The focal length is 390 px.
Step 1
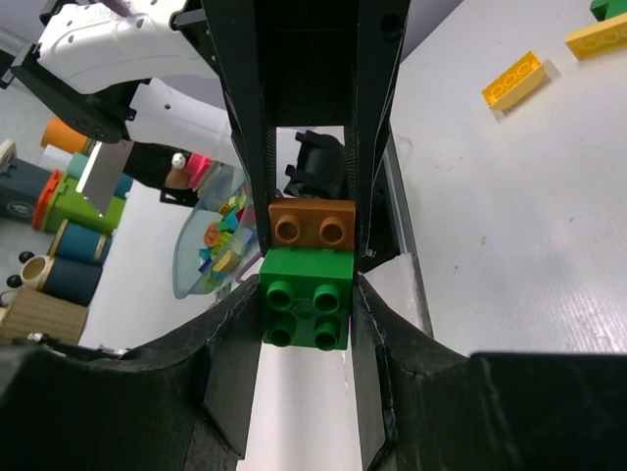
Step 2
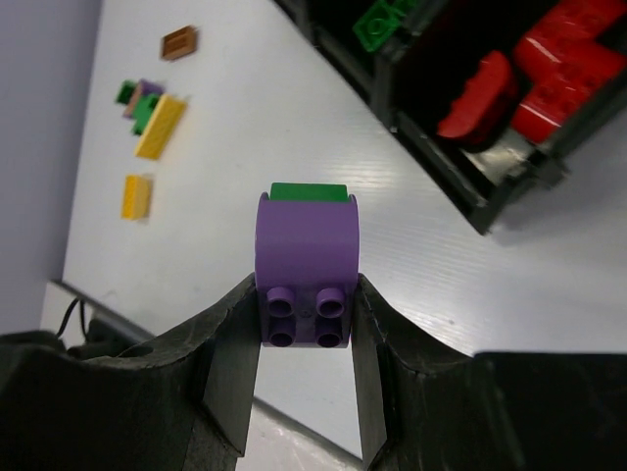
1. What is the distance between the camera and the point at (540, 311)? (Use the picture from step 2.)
10.1in
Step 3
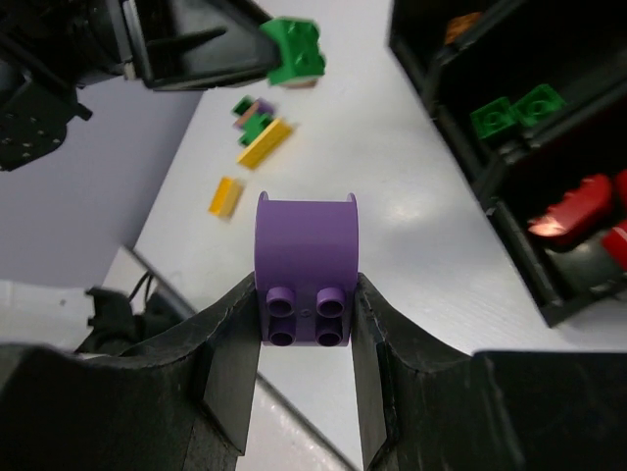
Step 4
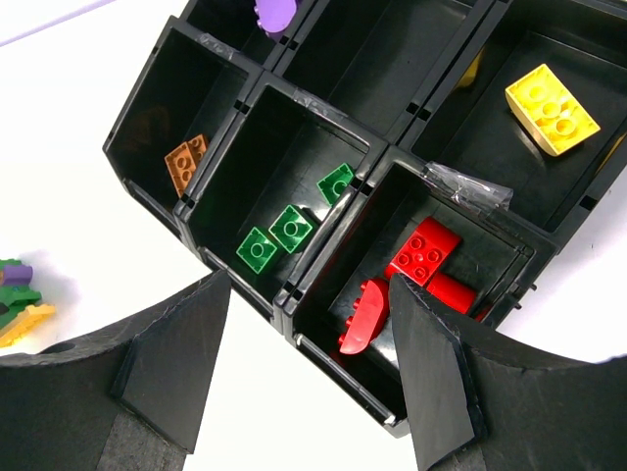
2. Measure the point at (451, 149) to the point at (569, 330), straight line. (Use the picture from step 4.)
6.5in
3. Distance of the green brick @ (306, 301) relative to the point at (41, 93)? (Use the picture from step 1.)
15.5in
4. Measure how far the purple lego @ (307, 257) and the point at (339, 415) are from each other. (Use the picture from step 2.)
10.8in
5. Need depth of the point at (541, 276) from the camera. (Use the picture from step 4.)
11.5in
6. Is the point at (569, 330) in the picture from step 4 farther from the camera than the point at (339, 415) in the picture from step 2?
nope
